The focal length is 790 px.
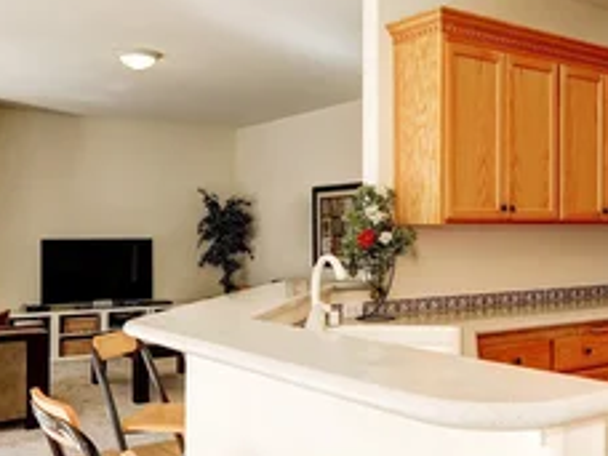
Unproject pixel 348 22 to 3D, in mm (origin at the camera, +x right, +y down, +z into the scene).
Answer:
(298, -1336, 5118)

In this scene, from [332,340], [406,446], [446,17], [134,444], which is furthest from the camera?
[134,444]

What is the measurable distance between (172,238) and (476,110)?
6.28 metres

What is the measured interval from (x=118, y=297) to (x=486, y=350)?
6.13 metres

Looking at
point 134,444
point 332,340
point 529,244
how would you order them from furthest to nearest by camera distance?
point 134,444 > point 529,244 > point 332,340

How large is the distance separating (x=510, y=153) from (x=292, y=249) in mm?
5350

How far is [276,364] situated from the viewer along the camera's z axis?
1.48 meters

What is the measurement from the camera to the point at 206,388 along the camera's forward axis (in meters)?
2.12

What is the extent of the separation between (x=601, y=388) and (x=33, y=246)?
821cm

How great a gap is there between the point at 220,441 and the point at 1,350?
380 cm

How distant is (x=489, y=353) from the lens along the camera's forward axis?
142 inches

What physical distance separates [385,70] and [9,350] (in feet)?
10.7

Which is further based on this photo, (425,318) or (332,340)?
(425,318)

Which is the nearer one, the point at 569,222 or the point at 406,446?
the point at 406,446

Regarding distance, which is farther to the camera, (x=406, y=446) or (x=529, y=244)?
(x=529, y=244)

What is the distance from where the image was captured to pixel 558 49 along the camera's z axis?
4112 mm

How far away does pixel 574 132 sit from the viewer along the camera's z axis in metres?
4.22

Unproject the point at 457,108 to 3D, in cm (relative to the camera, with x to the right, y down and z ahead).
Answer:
(74, -58, 374)

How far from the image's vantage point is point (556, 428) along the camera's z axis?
43.7 inches

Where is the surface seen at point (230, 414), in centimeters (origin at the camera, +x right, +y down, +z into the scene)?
(-18, 48, 202)

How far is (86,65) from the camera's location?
644 cm

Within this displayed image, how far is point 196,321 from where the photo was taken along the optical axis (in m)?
2.22

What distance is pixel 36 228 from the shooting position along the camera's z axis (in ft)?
28.5
